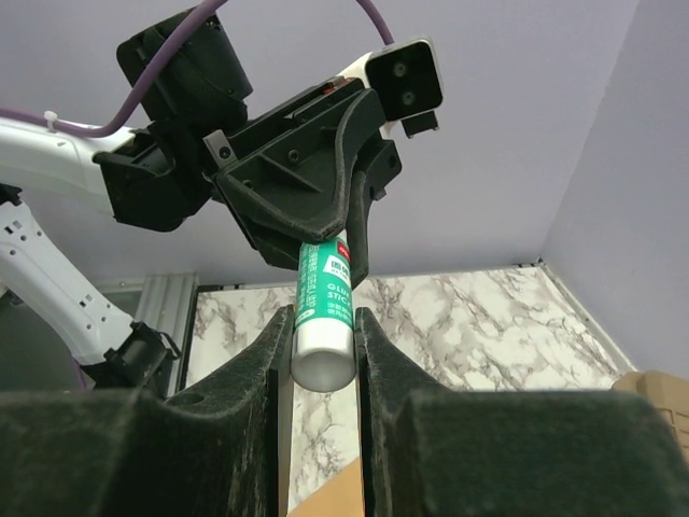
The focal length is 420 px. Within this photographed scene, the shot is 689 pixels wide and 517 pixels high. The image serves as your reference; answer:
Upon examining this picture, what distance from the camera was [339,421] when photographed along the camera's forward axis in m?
0.608

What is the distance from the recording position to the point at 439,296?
2.688 feet

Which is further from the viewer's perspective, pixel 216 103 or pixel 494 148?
pixel 494 148

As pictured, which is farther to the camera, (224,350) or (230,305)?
(230,305)

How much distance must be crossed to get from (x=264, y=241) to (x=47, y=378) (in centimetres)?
61.8

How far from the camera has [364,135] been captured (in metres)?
0.229

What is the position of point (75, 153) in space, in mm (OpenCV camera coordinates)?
(-209, -83, 321)

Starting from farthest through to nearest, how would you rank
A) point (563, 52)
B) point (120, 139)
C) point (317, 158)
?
point (563, 52), point (120, 139), point (317, 158)

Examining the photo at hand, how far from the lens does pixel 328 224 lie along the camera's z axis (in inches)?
6.28

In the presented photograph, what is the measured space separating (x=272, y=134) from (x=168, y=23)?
92 mm

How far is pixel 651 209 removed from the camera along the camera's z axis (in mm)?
663

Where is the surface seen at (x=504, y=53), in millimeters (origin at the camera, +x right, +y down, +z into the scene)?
(248, -330, 662)

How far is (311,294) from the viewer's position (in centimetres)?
13.4

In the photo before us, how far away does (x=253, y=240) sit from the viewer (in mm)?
227

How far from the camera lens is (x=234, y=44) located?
1.950 ft

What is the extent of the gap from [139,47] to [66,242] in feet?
2.076

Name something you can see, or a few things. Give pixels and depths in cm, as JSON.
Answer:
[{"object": "glue stick", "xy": [325, 311], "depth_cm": 12.7}]

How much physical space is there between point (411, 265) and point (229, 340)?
0.411m
